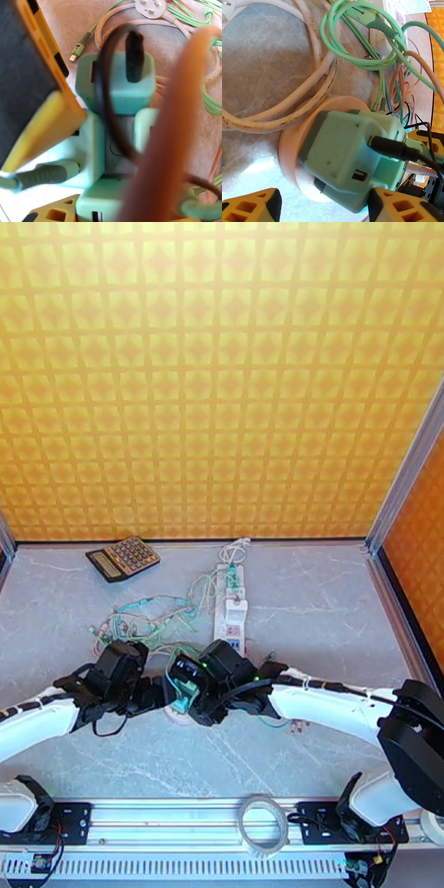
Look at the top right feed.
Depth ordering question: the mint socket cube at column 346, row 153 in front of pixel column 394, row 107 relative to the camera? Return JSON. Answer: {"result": true}
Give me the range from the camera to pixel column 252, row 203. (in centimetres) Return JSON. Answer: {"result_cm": 6.2}
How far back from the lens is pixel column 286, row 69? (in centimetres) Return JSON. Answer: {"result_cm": 11.7}
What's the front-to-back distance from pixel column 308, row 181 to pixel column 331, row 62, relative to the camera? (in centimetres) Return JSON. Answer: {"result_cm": 2.2}
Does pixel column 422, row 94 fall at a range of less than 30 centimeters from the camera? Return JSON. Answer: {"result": false}
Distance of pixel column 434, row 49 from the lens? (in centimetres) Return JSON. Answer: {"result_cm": 54.0}
